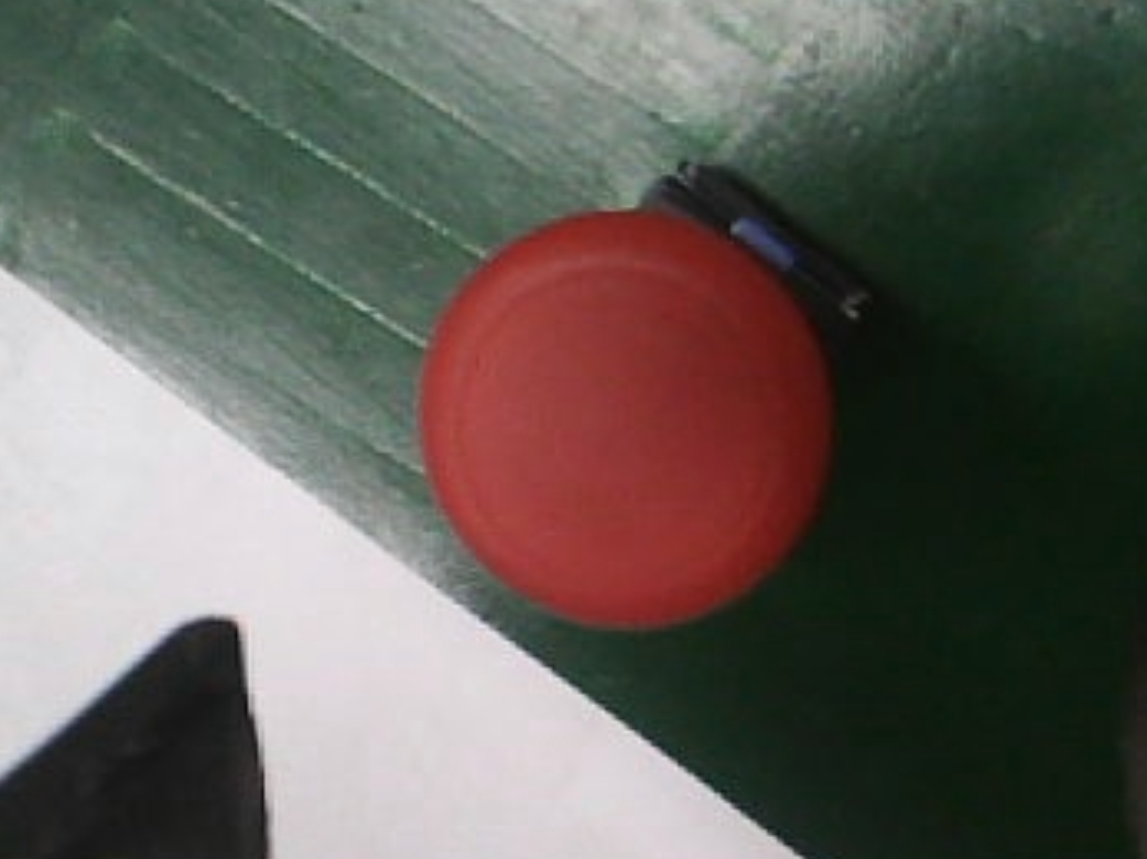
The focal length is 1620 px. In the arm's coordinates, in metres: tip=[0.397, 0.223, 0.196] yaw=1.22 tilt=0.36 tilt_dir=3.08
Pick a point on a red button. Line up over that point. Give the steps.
Red button: at (626, 374)
Spot straight below the gripper: (751, 631)
Offset right in the picture ≈ -0.011 m
Offset up in the picture ≈ 0.024 m
Picture right, in the arm's axes = (cos(yaw), sin(yaw)) = (cos(1.22), sin(1.22)) = (0.344, 0.939)
Picture up, in the arm's axes = (-sin(yaw), cos(yaw)) = (-0.939, 0.344)
Move = offset right × picture right + offset up × picture up = -0.011 × (0.344, 0.939) + 0.024 × (-0.939, 0.344) = (-0.026, -0.002) m
Goal = tip + move = (0.397, 0.223) + (-0.026, -0.002) = (0.371, 0.221) m
Length of the move = √((-0.026)² + (-0.002)²) = 0.026 m
Already lined up (within 0.02 m)? 0.026 ≥ 0.02, so no
